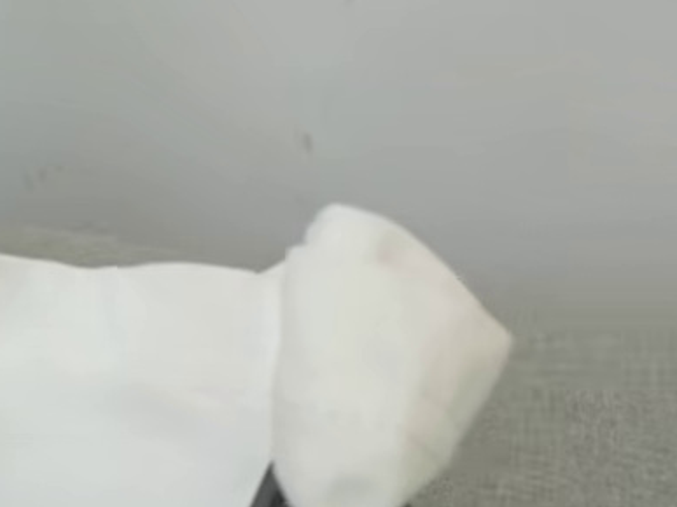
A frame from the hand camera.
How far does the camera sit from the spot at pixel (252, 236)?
About 60.0 cm.
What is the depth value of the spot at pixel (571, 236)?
About 53.9 cm.
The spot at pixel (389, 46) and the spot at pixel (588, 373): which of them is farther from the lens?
The spot at pixel (389, 46).
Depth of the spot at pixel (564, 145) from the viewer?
About 49.9 cm.
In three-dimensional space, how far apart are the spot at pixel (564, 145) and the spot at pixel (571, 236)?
About 6.6 cm.
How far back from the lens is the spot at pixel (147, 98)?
About 54.7 cm.
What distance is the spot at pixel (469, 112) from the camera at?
About 50.0 cm.
